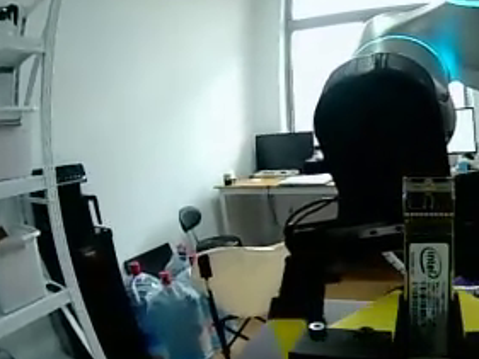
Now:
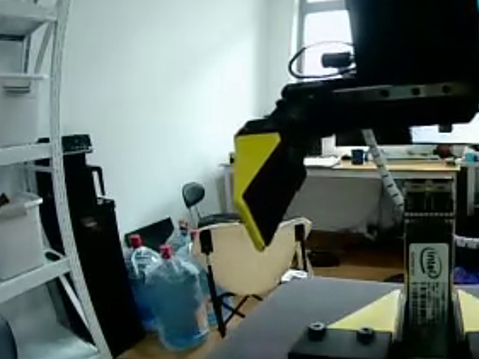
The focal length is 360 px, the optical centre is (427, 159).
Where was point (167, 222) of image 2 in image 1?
[166, 247]
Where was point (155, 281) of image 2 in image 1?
[157, 307]
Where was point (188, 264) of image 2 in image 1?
[188, 289]
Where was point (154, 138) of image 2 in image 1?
[148, 165]
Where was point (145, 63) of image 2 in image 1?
[135, 90]
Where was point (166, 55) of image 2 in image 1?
[155, 81]
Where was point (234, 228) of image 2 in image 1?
[232, 251]
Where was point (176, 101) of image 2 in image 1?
[168, 126]
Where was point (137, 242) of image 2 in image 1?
[136, 269]
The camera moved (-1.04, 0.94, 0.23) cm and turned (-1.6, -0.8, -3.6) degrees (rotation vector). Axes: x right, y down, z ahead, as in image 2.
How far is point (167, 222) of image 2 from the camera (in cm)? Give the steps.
In image 1: (166, 247)
Lens distortion: too large to triangulate
Estimated depth ≈ 187.6 cm
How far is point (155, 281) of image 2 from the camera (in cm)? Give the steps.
In image 1: (157, 307)
Lens distortion: too large to triangulate
Estimated depth ≈ 122.5 cm
